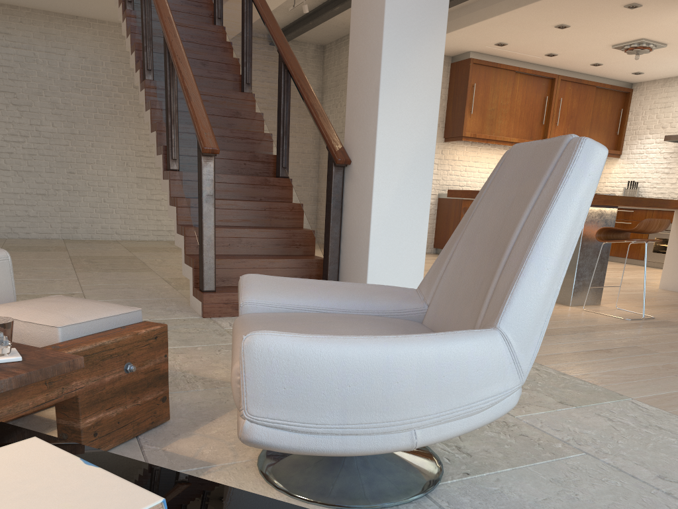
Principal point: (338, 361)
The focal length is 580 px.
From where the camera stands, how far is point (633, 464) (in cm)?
193

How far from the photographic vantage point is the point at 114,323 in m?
1.88

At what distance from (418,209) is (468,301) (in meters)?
2.29

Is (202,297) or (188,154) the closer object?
(202,297)

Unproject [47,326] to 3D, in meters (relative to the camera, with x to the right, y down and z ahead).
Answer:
(-0.86, -0.11, 1.71)

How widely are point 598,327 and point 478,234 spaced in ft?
9.12

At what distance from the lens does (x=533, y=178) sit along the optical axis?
1584mm

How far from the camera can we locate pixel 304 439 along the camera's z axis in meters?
1.23

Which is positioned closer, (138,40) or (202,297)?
(202,297)

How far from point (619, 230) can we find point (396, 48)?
2287mm

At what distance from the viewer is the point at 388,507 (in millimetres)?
1573

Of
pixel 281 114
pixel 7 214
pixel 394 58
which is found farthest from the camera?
pixel 7 214

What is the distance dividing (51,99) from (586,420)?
807 centimetres

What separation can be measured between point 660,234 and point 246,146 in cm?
663

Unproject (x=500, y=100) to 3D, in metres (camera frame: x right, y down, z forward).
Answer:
(2.36, -3.81, 8.42)

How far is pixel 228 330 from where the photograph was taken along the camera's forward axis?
346cm

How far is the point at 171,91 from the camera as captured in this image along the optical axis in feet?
13.9

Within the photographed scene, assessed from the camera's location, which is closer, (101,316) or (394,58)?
(101,316)

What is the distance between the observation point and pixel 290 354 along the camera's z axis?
1192 mm

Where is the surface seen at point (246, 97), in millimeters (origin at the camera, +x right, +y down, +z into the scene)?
(-863, -2475, 5393)

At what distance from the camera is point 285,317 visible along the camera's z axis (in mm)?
1874

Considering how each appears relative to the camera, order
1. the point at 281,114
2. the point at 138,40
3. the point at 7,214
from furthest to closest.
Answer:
1. the point at 7,214
2. the point at 138,40
3. the point at 281,114

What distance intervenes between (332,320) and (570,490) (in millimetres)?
891
